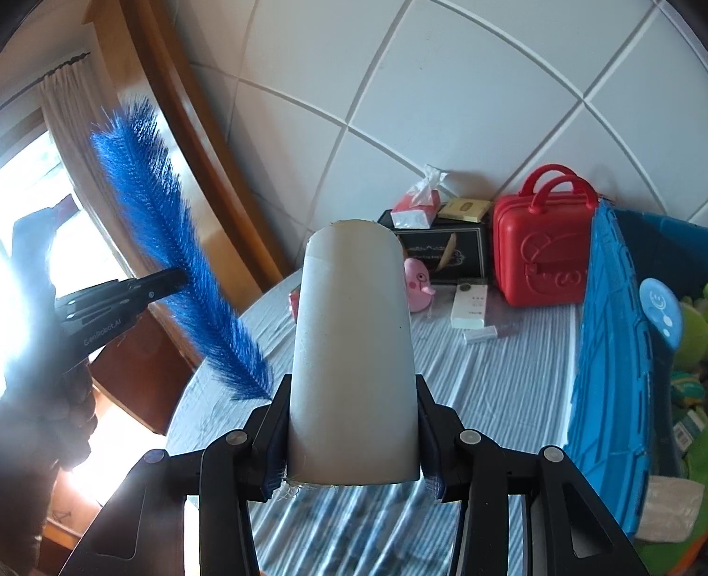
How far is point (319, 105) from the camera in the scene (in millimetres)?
678

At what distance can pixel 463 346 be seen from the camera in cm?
57.2

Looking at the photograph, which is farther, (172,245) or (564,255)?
(564,255)

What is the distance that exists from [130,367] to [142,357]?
0.11 meters

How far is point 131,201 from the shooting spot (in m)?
0.19

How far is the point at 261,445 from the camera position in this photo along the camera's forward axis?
72 millimetres

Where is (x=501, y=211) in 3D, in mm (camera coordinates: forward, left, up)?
(509, -292, 155)

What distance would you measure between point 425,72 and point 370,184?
1.192 ft

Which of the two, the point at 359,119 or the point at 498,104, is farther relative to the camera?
the point at 359,119

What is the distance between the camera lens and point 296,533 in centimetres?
36.0

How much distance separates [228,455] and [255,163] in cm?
102.9

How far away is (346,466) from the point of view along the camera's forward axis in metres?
0.07

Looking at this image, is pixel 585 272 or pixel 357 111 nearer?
pixel 585 272

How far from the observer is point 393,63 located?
1.718 ft

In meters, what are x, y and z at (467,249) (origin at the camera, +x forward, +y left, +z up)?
(0.637, -0.264, 0.092)

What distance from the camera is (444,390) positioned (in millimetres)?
509

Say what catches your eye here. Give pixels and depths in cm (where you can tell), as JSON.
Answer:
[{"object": "black box", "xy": [449, 253], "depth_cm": 65.9}, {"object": "crate", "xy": [608, 342]}, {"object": "grey-white cardboard tube", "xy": [355, 352], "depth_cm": 8.9}, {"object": "cloth", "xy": [477, 389], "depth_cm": 48.3}, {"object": "white box", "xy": [470, 305], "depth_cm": 60.7}, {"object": "pink toy", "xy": [418, 284], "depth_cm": 68.0}]

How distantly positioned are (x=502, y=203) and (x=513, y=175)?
142 mm
